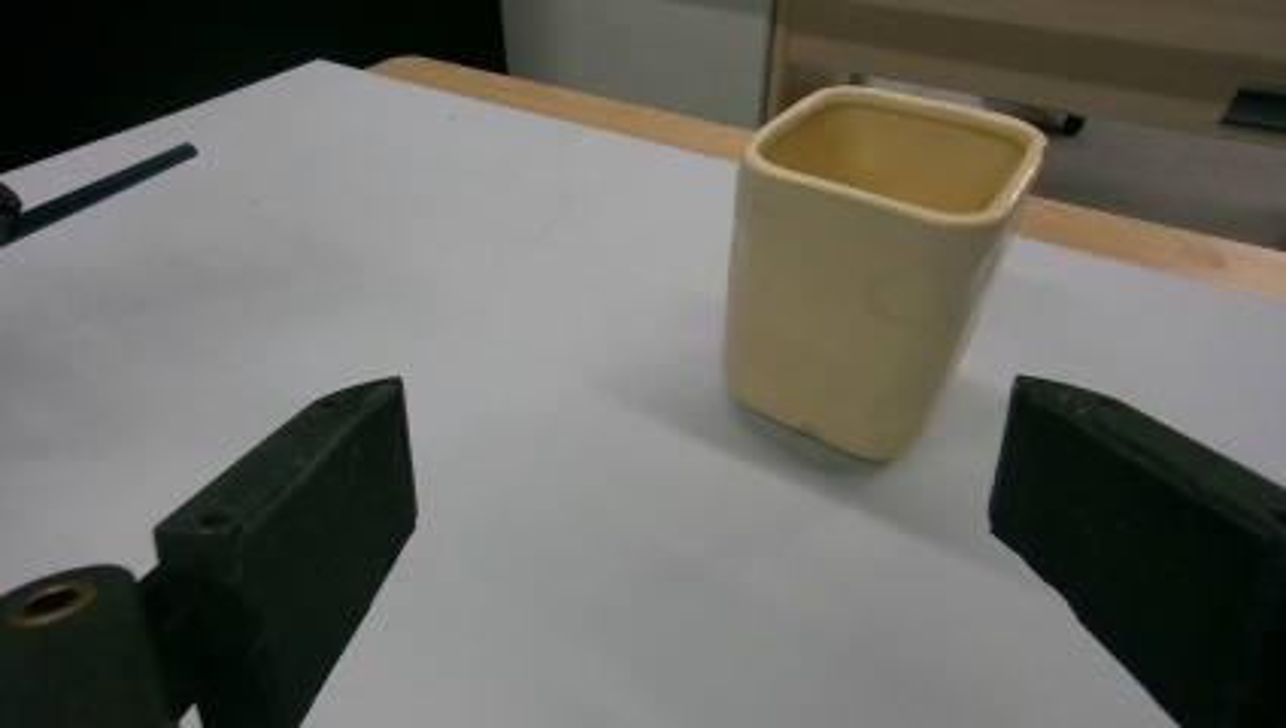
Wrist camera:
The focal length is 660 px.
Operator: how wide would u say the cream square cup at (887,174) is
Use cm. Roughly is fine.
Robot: Roughly 8 cm.
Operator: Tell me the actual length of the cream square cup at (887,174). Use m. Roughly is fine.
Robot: Roughly 0.13 m.
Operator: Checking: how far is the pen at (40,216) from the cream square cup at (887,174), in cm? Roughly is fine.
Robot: Roughly 32 cm.
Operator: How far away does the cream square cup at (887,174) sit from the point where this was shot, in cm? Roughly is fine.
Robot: Roughly 25 cm.
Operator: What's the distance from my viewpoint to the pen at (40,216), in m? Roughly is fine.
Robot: Roughly 0.24 m.
